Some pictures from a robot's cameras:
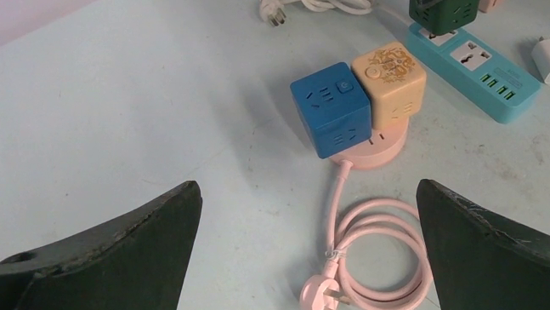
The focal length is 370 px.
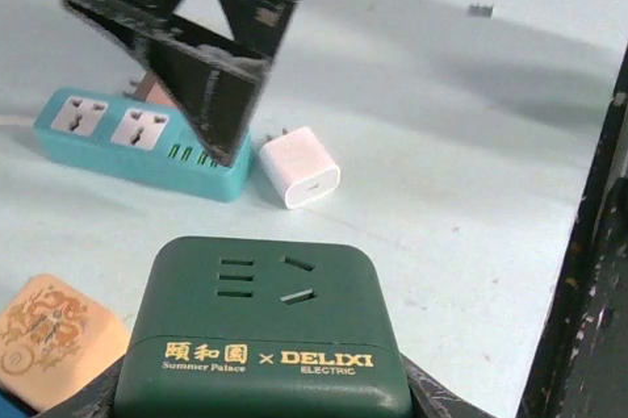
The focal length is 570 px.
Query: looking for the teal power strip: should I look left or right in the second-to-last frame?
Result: right
